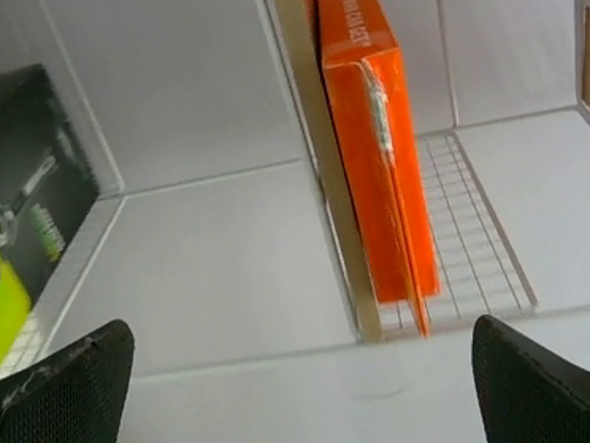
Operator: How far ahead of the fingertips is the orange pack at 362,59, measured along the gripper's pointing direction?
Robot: 9 centimeters.
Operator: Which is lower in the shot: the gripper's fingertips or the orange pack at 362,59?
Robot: The gripper's fingertips.
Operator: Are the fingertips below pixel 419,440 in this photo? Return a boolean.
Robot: False.
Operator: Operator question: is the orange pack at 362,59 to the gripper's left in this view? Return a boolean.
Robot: False
